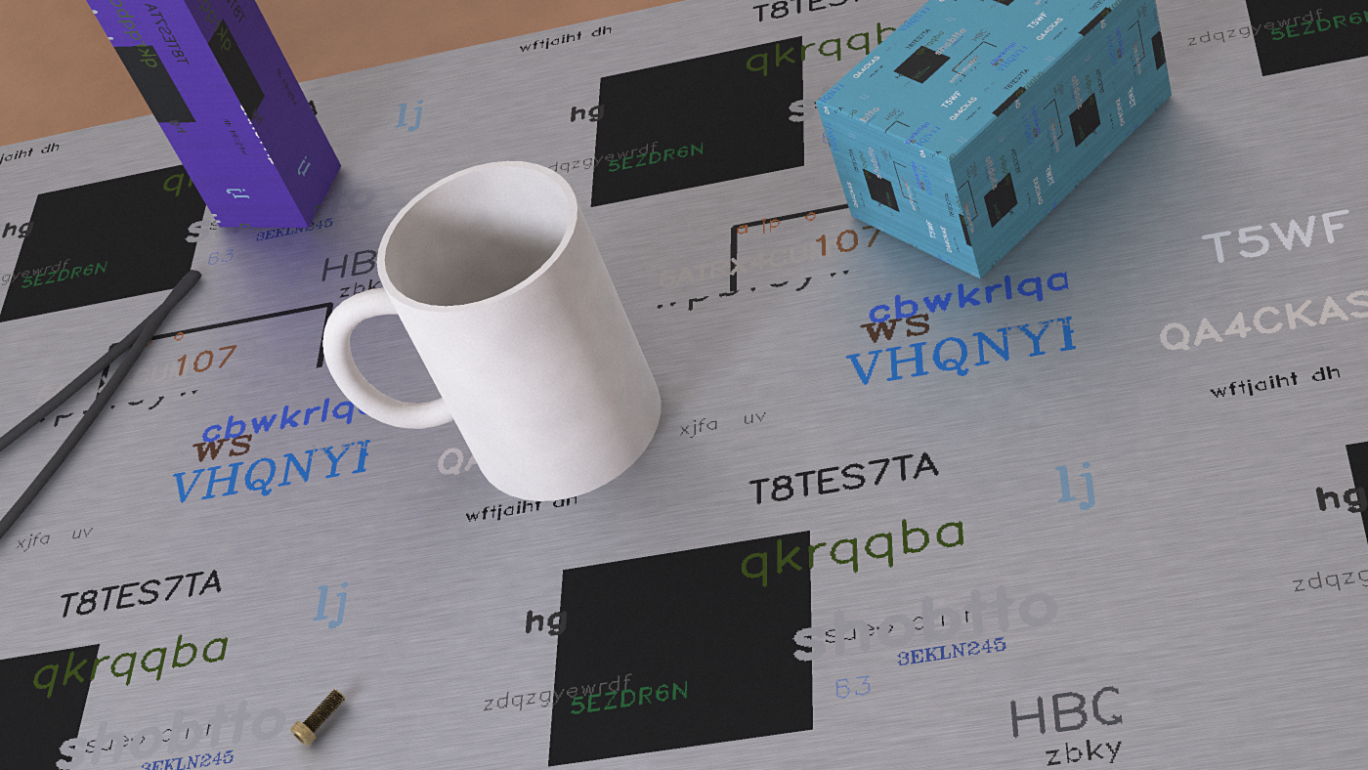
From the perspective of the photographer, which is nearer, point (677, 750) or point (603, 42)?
point (677, 750)

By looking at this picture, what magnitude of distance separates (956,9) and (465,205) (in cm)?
21.0

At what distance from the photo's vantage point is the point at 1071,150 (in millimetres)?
906

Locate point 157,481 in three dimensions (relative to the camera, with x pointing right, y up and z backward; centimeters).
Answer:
(-21.7, -4.0, -95.4)

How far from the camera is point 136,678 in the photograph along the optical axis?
0.883 m

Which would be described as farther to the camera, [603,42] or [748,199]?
[603,42]

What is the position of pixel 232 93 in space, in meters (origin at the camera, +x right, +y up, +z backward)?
(-0.191, 0.123, -0.981)

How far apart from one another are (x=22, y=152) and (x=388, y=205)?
0.736 feet

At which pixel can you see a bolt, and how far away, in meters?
(317, 718), 0.836 meters

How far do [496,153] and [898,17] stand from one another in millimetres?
188

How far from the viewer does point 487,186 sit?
0.865 m

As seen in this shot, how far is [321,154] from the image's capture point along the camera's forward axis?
1045 mm

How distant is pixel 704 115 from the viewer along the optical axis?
1.014 meters

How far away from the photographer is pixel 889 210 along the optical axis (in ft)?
3.004

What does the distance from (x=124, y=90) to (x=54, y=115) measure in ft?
0.290

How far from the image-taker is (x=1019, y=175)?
889 mm

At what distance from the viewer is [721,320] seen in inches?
36.40

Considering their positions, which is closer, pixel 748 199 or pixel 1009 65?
pixel 1009 65
